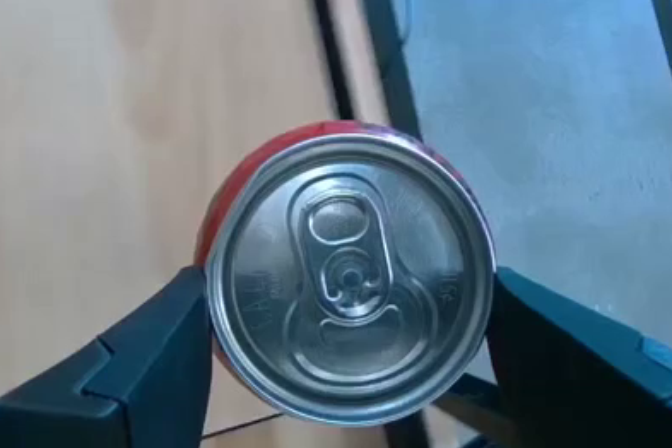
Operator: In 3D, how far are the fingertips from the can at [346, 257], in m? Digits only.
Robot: 0.011
